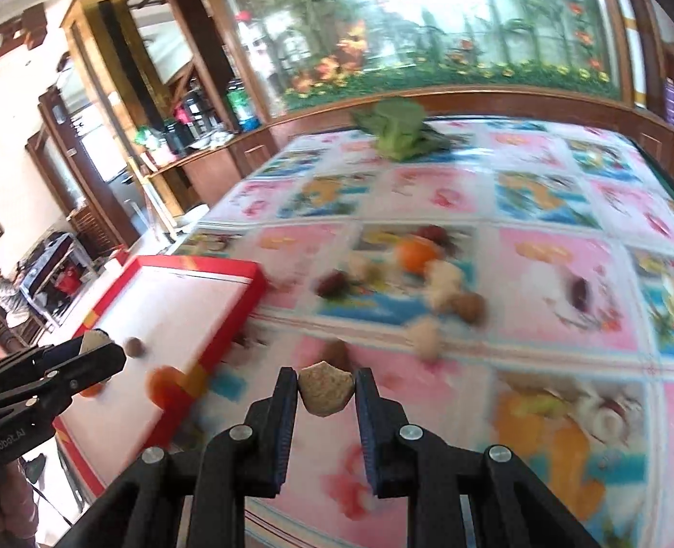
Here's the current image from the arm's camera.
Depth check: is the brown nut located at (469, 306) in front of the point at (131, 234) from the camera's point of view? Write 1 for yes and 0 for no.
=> 1
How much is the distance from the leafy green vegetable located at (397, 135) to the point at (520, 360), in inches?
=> 14.2 inches.
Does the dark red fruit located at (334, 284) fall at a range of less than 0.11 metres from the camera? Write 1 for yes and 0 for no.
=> 0
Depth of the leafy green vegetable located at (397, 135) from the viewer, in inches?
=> 16.0 inches.
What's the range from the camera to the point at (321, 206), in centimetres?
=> 38.5 centimetres.
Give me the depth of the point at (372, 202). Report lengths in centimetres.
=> 35.4 centimetres.
